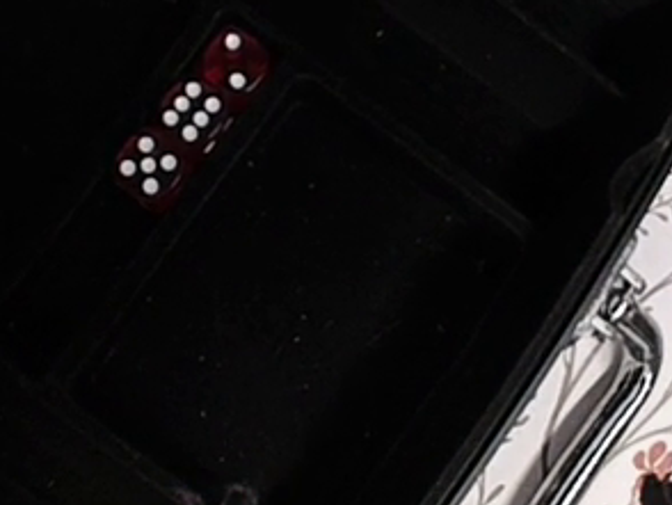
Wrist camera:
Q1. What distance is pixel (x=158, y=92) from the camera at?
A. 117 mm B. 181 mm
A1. B

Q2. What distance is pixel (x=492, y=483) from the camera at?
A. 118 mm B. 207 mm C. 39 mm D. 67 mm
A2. B

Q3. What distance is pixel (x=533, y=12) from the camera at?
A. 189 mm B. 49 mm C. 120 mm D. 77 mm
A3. A

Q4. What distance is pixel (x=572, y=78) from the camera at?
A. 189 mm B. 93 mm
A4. A

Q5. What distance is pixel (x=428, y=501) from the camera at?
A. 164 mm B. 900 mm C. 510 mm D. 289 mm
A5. A

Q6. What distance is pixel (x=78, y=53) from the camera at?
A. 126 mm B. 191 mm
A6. B

